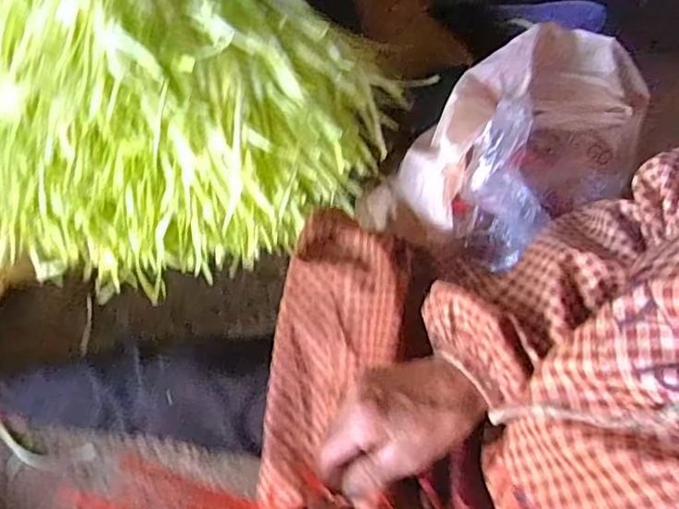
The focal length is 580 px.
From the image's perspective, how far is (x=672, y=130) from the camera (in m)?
1.054

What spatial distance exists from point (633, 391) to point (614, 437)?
2.5 cm

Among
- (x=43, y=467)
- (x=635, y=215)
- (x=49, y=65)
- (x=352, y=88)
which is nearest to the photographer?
(x=635, y=215)

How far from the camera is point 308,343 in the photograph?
505mm

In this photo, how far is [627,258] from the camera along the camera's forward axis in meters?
0.380

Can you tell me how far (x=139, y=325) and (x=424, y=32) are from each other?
1.784 feet

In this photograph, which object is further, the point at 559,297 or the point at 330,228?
the point at 330,228

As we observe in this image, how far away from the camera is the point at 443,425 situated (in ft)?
1.200

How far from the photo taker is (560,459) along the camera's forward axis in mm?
290

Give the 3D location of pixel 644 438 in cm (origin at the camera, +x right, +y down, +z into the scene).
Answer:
(14.0, 8.4, 26.5)

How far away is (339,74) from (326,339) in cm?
26.4

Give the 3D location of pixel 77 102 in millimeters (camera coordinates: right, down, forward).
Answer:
(-230, -133, 506)

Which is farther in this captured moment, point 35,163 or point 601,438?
point 35,163

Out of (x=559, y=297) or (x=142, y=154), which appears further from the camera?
(x=142, y=154)

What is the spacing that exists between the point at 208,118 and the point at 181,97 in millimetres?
31

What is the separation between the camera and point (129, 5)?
0.515 meters

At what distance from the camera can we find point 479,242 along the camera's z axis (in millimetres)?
548

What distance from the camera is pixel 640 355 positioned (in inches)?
10.07

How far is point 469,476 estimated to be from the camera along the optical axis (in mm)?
383

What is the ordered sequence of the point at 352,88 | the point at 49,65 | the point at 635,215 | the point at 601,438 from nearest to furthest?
the point at 601,438
the point at 635,215
the point at 49,65
the point at 352,88

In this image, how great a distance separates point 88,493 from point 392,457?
21.64 inches

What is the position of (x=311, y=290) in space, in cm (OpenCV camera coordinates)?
(-2.5, 3.2, 51.3)

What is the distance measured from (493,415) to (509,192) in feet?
0.772
